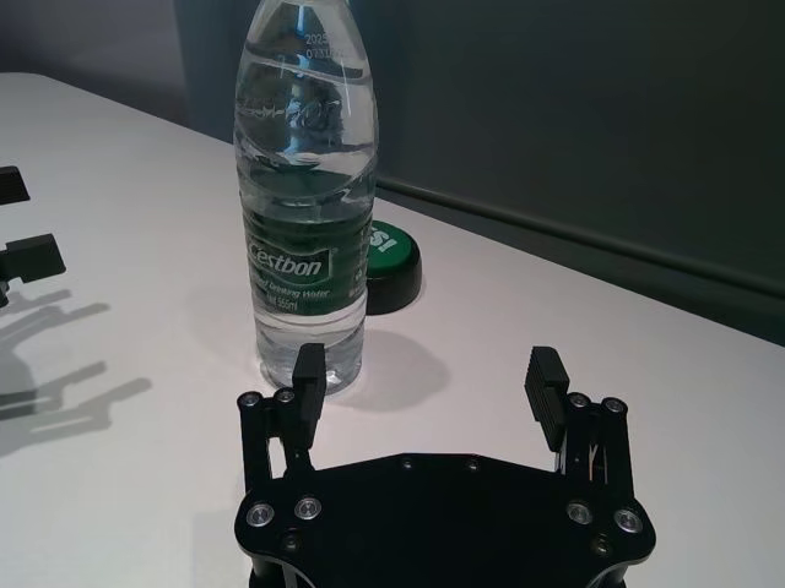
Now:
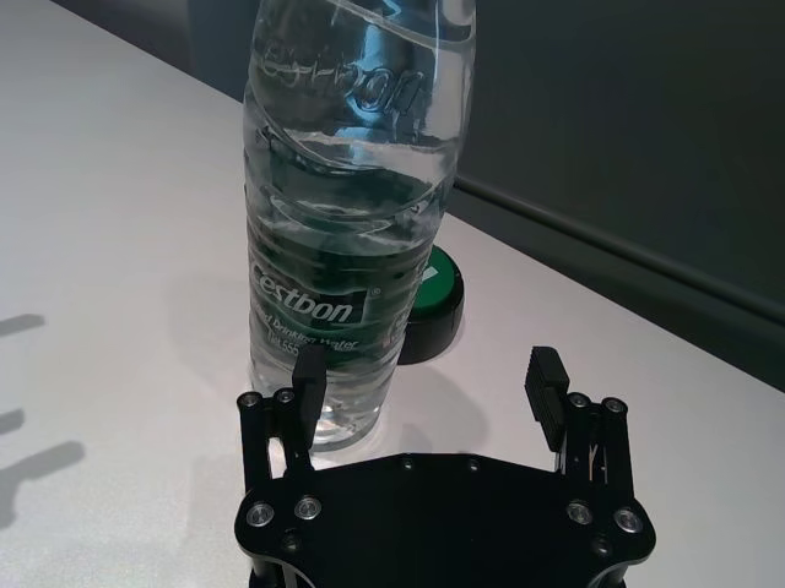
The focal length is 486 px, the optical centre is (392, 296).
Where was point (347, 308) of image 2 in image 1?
[317, 264]
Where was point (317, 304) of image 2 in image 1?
[297, 264]
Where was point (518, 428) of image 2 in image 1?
[472, 369]
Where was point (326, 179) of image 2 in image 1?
[291, 175]
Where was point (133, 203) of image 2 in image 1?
[155, 235]
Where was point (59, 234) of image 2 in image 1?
[102, 262]
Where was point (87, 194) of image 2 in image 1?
[119, 231]
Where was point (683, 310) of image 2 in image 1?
[642, 286]
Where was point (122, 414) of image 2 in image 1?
[166, 381]
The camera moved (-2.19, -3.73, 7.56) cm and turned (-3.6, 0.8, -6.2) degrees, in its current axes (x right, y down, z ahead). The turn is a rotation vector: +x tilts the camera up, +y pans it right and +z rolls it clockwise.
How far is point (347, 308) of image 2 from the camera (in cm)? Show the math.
Same point in image 1: (317, 264)
Lens distortion: small
Without the rotation = (317, 264) rotated by (3.6, -0.8, 6.2) degrees = (315, 225)
Disparity in y = 225 - 308 = -83 px
Pixels from centre = 225 - 296 = -71 px
Depth = (focal length * move down - pixels from centre * move ahead) / disparity = (486 * (-3.73) - (-71) * 7.56) / (-83) = (-1812.78 - (-536.76)) / (-83) = -1276.02 / (-83) = 15.4 cm
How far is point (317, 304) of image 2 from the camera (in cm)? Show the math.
Same point in image 1: (297, 264)
Lens distortion: small
Without the rotation = (297, 264) rotated by (3.6, -0.8, 6.2) degrees = (295, 223)
Disparity in y = 223 - 304 = -81 px
Pixels from centre = 223 - 296 = -73 px
Depth = (focal length * move down - pixels from centre * move ahead) / disparity = (486 * (-3.73) - (-73) * 7.56) / (-81) = (-1812.78 - (-551.88)) / (-81) = -1260.9 / (-81) = 15.6 cm
